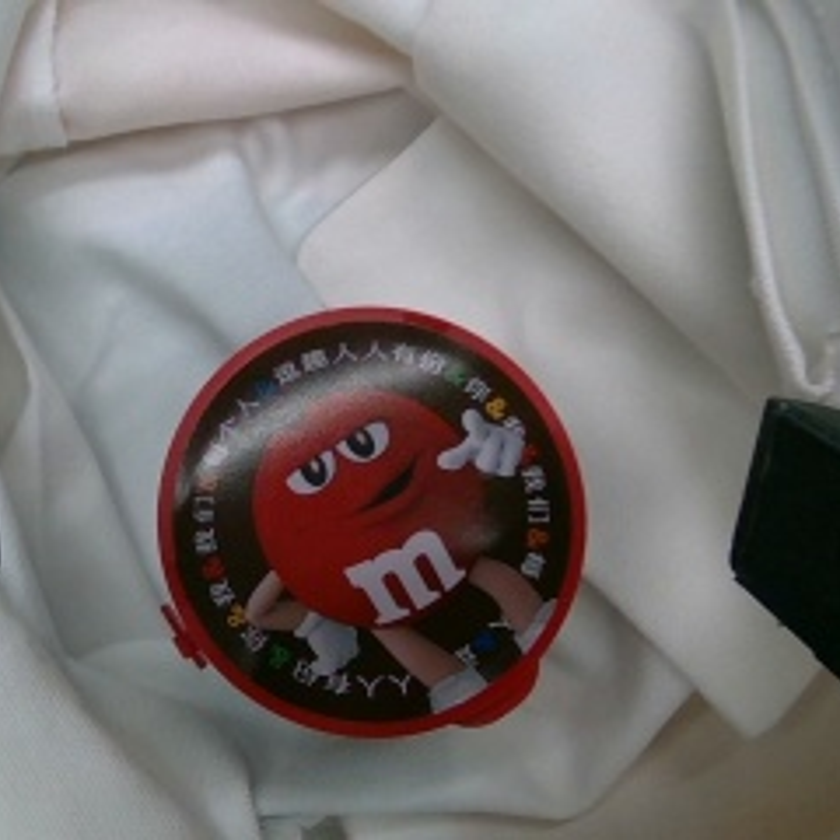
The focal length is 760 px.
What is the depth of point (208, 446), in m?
0.12
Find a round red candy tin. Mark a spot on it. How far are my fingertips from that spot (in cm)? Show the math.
Where the fingertips would meet: pixel (379, 433), depth ≈ 11.2 cm
Round red candy tin: pixel (369, 516), depth ≈ 11.1 cm
Forward = object depth − fingertip depth = 11.1 − 11.2 = -0.1 cm
Right of the fingertips ≈ -0.2 cm
Down from the fingertips ≈ 1.2 cm
Total distance = √(forward² + right² + down²) = √((-0.1)² + (-0.2)² + 1.2²) = 1.2 cm
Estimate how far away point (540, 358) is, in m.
0.19
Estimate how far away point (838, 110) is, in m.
0.13
